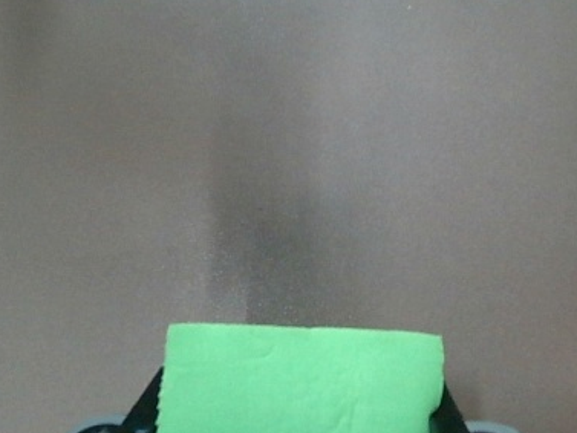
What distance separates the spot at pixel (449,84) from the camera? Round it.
22cm

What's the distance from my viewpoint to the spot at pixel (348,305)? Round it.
21cm

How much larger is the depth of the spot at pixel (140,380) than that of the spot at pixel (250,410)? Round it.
9cm

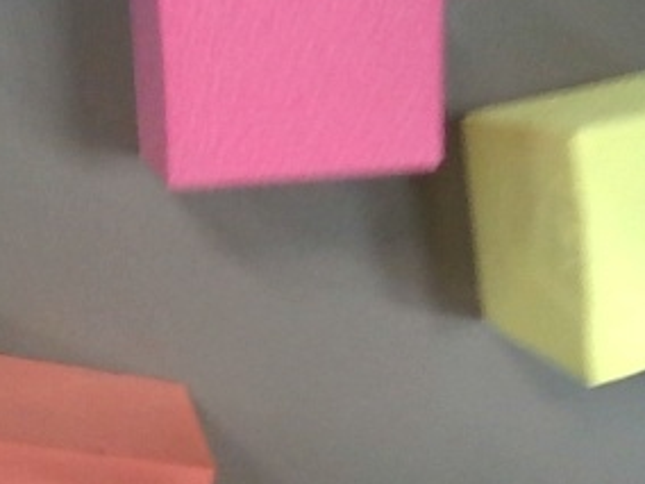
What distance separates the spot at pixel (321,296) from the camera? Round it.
26cm

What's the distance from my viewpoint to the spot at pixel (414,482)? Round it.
27cm

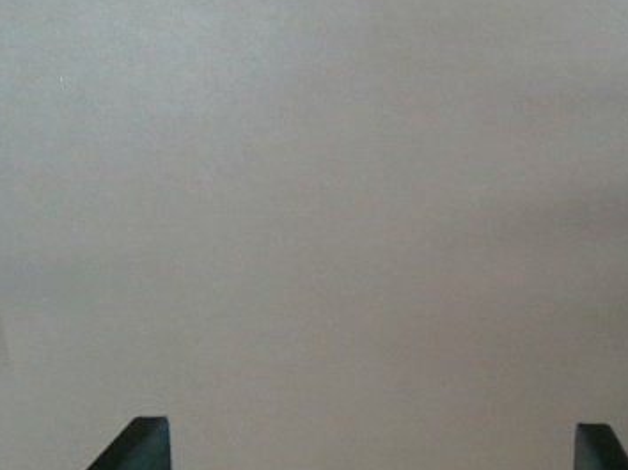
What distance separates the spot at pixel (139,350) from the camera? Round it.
64cm

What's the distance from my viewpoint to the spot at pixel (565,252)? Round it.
57cm

